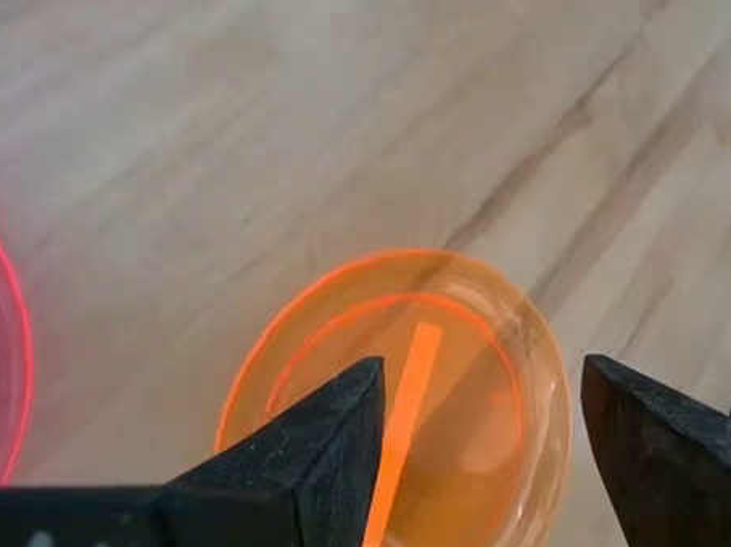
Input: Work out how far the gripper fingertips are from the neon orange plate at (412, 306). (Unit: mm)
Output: 103
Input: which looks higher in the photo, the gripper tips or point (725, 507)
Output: the gripper tips
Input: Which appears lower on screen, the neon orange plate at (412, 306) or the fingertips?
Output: the fingertips
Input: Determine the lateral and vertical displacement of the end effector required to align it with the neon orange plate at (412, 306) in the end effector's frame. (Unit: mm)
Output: left by 20, down by 21
